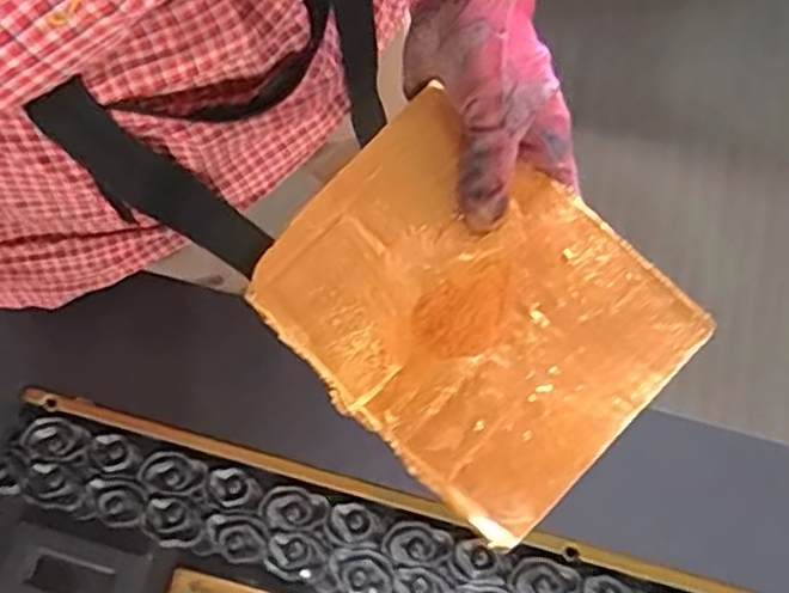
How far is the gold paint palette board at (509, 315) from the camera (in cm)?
35.9
